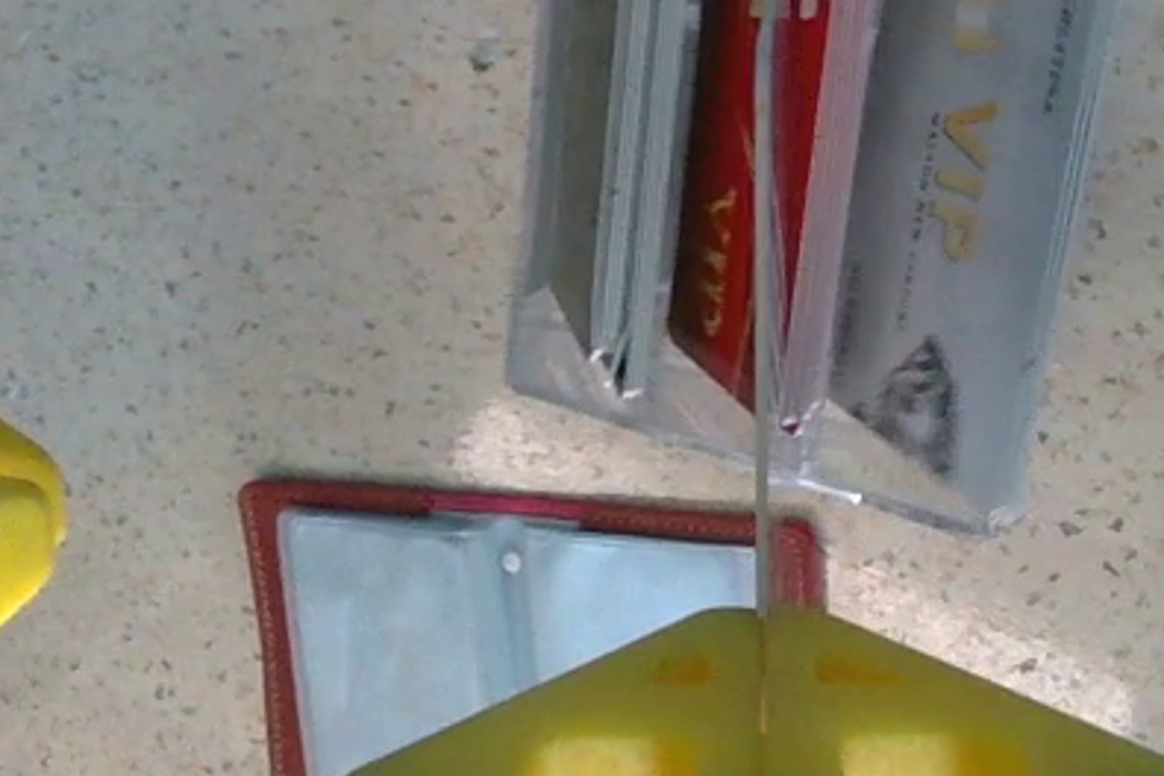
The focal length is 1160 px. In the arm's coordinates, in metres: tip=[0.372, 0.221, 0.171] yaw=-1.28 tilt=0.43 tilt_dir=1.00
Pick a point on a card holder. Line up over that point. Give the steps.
Card holder: at (942, 22)
Going straight down, the gripper lands at: (940, 368)
Error right in the image: about -0.001 m
Error up in the image: about 0.057 m
Image right, in the arm's axes = (cos(yaw), sin(yaw)) = (cos(-1.28), sin(-1.28)) = (0.287, -0.958)
Image up, in the arm's axes = (-sin(yaw), cos(yaw)) = (0.958, 0.287)
Move = error right * image right + error up * image up = -0.001 * (0.287, -0.958) + 0.057 * (0.958, 0.287) = (0.054, 0.017) m
Goal = tip + move = (0.372, 0.221) + (0.054, 0.017) = (0.426, 0.238) m
Length of the move = sqrt(0.054^2 + 0.017^2) = 0.057 m
Lined up already (within 0.02 m)? 0.057 >= 0.02, so no
